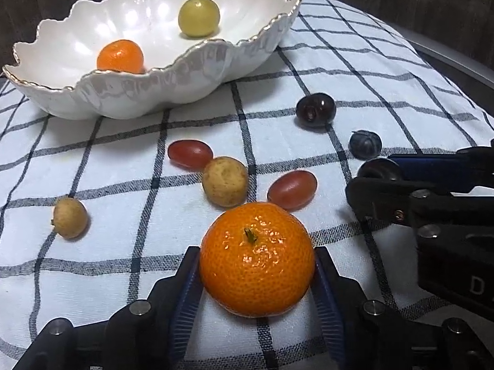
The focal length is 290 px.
The blueberry or the yellow-green grape, which one's closer? Reply in plain English.

It looks like the blueberry is nearer.

How wide should I open the fingers to get around the dark plum? Reply in plain English.

Around 2.8 centimeters, I'd say.

Who's farther from the camera here, the big orange mandarin or the dark plum? Reply in plain English.

The dark plum is farther.

Which one is closer up, the checked cloth or the white scalloped bowl? Reply in plain English.

It's the checked cloth.

In three-dimensional space, how far apart are the blueberry located at column 364, row 144 and the yellow-green grape located at column 199, row 17? Reply in plain English.

They're about 21.6 centimeters apart.

